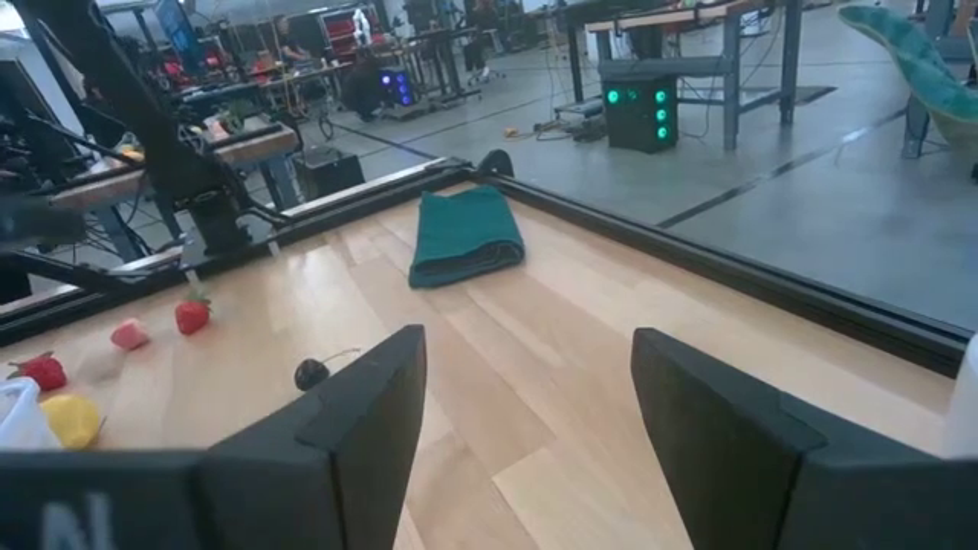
**Question:** Would a robot be mistaken if it reported that the yellow lemon seen at (69,410) appears left of the dark berry seen at (310,372) in the camera image?
**Answer:** no

**Question:** If this image had been mistakenly mirrored left-to-right, on which side of the yellow lemon seen at (69,410) would the dark berry seen at (310,372) appear, left or right?
**Answer:** left

